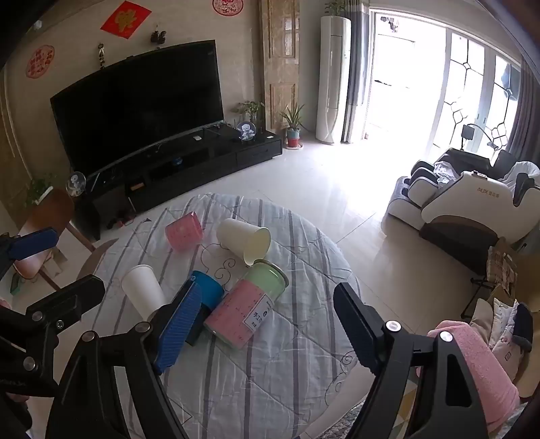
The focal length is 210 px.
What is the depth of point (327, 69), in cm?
173.6
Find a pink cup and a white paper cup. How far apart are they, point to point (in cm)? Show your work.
Pink cup: pixel (184, 233), depth ~ 37.7 cm
White paper cup: pixel (246, 239), depth ~ 34.0 cm
Difference in the image plane ~ 12.3 cm
Depth difference = 37.7 - 34.0 = 3.7 cm
Total distance = sqrt(difference in the image plane**2 + depth difference**2) = sqrt(12.3**2 + 3.7**2) = 12.8 cm
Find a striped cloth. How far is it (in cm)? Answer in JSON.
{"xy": [267, 389], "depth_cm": 23.0}
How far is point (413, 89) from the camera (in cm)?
166.1
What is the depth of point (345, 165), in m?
2.04
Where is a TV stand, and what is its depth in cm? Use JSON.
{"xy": [165, 171], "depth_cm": 153.6}
